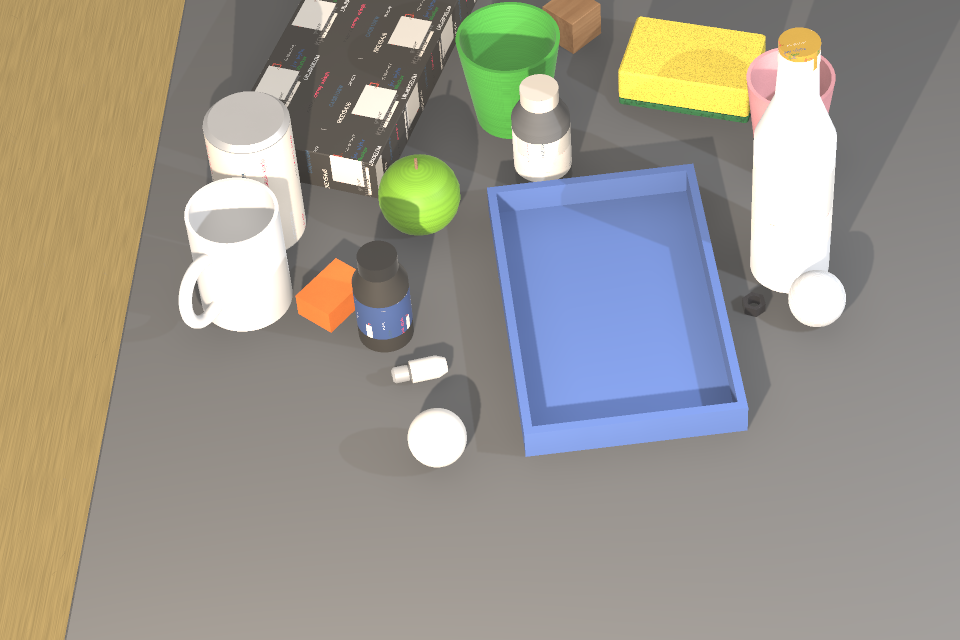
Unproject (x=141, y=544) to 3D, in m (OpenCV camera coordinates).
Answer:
(-0.241, 0.160, 1.887)

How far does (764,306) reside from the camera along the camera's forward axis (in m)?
1.992

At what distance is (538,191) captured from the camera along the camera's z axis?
2063 mm

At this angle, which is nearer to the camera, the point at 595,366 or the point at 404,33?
the point at 595,366

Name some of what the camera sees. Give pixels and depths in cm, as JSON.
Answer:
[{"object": "can", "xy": [257, 151], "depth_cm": 197.4}, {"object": "tray", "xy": [614, 311], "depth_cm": 200.2}]

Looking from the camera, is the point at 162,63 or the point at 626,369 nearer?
the point at 626,369

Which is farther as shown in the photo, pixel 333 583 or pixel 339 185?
pixel 339 185

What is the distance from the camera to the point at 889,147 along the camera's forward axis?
2103 millimetres

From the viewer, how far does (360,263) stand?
193.8 cm

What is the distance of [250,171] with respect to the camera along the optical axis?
1.988 m

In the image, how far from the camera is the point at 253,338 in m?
2.009

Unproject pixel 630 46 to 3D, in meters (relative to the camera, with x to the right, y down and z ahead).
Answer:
(0.122, -0.221, 2.144)

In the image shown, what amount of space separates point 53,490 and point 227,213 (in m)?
1.149

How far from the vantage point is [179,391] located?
1.978m

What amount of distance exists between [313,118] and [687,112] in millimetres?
301

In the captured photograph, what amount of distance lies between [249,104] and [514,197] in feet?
0.727

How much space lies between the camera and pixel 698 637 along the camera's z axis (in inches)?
71.18

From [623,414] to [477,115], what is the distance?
326 mm
